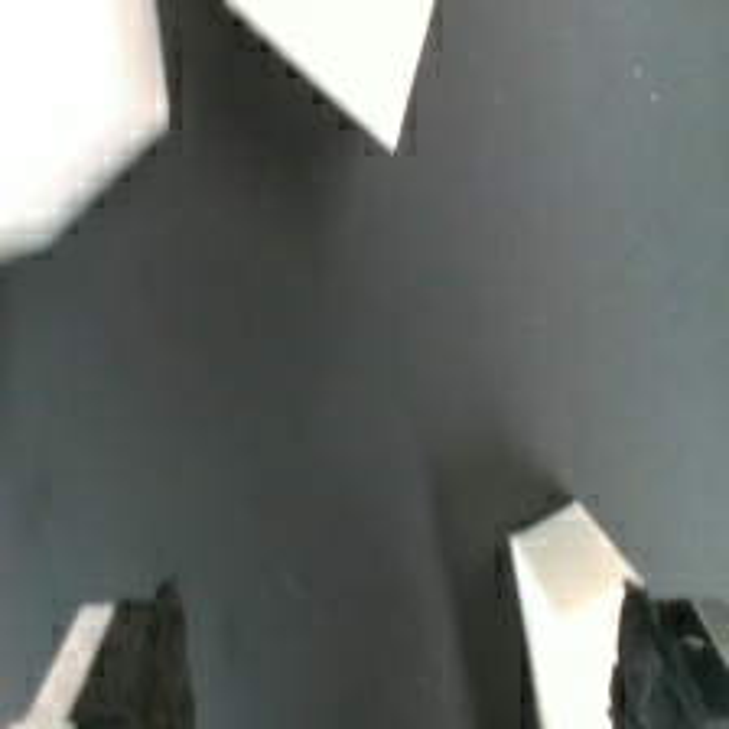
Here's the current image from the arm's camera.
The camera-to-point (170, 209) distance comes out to 5.2 inches.
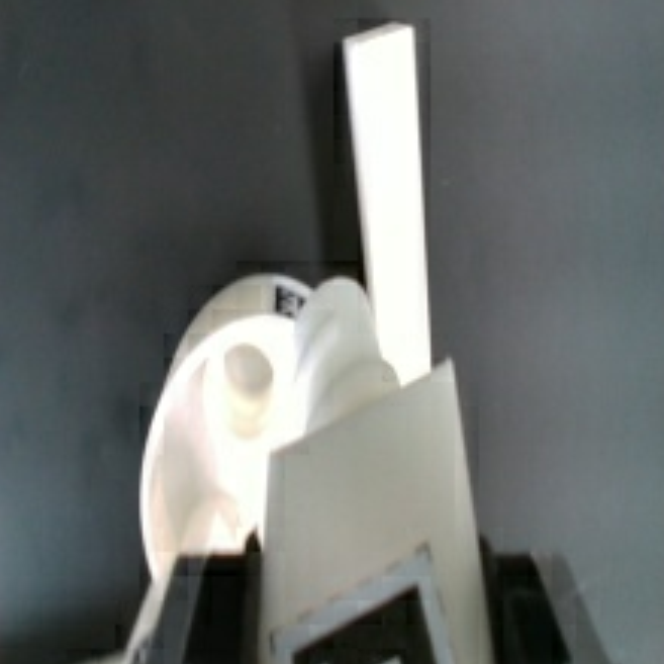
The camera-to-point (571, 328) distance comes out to 9.1 inches.
